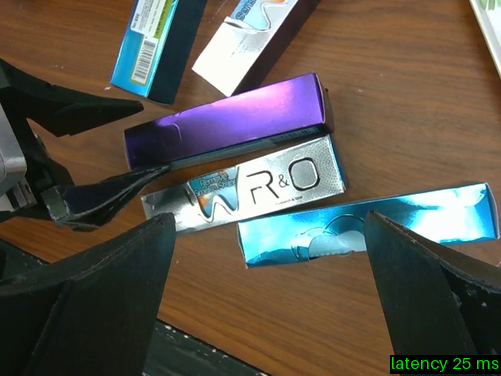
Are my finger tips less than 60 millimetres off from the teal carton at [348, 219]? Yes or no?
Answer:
No
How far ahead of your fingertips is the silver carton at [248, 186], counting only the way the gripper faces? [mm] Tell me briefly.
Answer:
Something like 93 millimetres.
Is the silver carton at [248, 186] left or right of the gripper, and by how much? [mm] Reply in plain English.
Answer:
18 millimetres to the left to line up with the silver carton at [248, 186].
